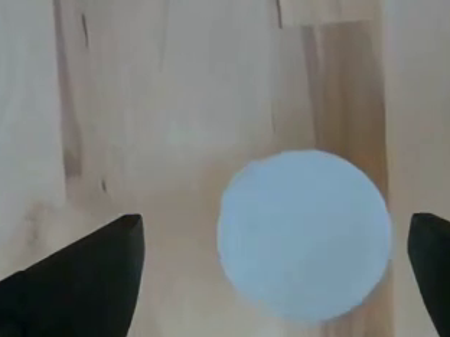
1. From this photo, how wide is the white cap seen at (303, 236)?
~4.4 cm
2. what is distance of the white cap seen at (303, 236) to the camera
~11.9 cm
